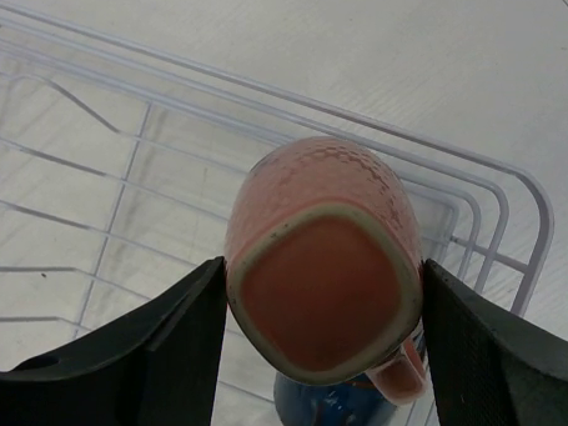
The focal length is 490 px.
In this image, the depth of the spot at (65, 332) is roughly 33.2 cm.
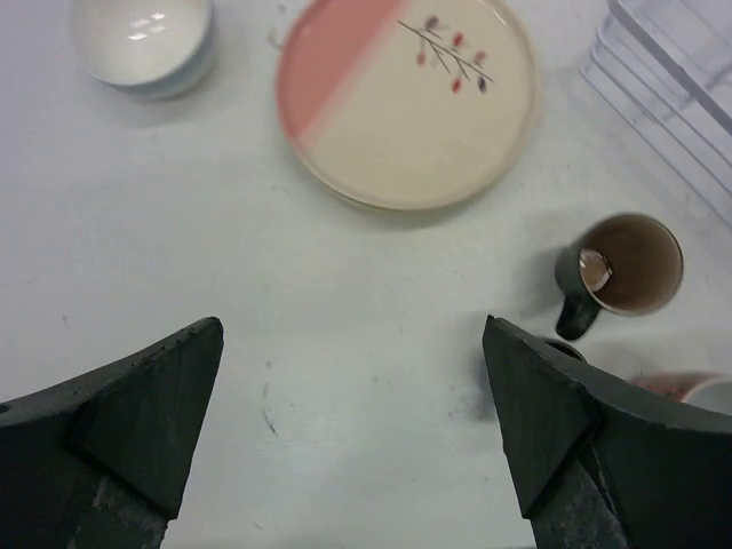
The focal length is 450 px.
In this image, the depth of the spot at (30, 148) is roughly 41.1 cm.
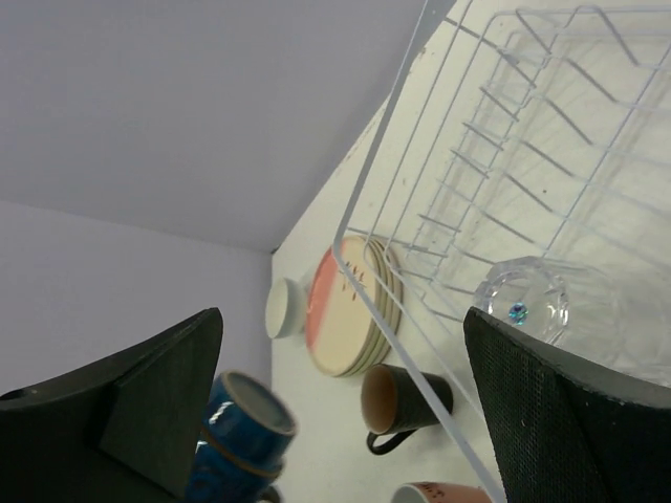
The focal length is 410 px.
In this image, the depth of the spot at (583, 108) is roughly 35.0 cm.
